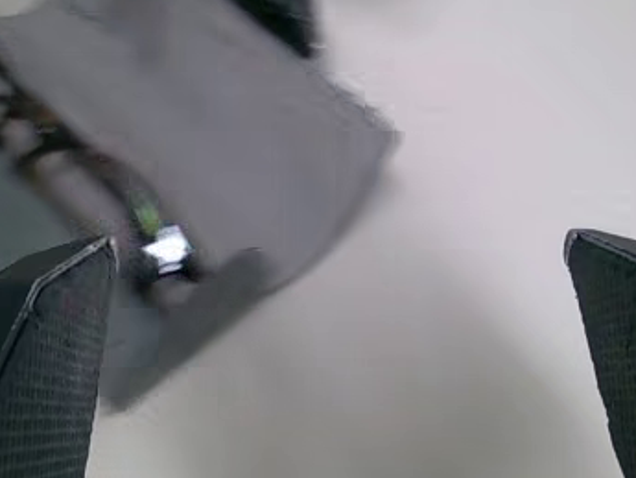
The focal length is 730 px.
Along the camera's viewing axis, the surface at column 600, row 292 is 9.7 centimeters out.
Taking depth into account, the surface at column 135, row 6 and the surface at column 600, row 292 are 20.4 centimeters apart.
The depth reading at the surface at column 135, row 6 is 25.1 centimeters.
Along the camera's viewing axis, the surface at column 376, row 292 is 23.4 centimeters out.
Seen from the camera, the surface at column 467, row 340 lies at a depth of 23.0 centimeters.
